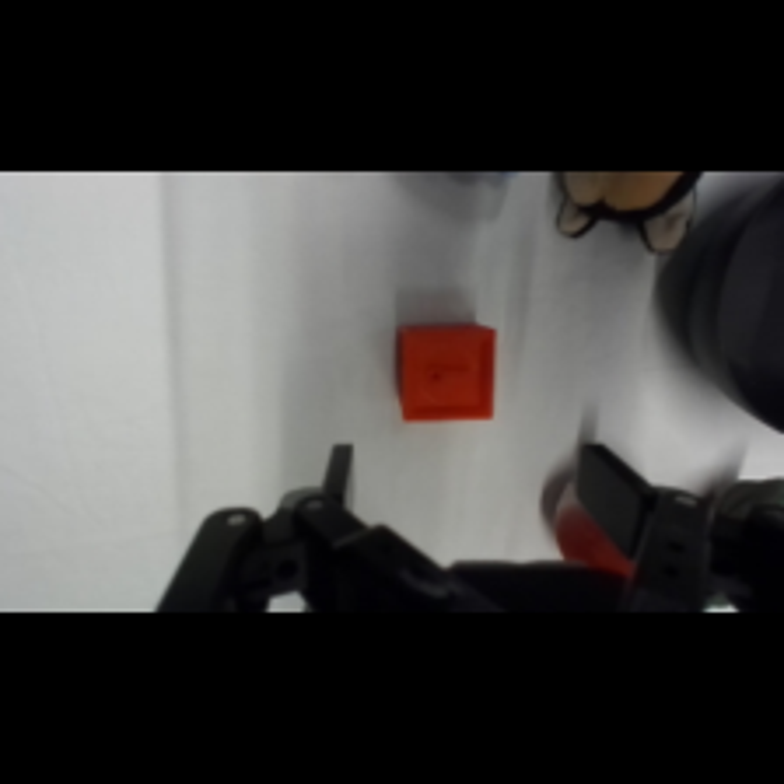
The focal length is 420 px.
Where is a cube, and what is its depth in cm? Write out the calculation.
Pixel: (442, 372)
Edge pixels: (397, 372), (491, 372)
Size in the image = 491 - 397 = 94 px
Real size ≈ 5.7 cm
Distance from the camera = focal length × real size / size in the image = 420 × 5.7 / 94 = 25.5 cm
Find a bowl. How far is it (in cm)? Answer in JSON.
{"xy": [736, 288], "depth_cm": 26.7}
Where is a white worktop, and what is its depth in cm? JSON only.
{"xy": [211, 351], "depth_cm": 30.0}
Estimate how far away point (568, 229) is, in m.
0.271
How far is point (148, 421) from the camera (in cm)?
31.2
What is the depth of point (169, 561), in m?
0.338
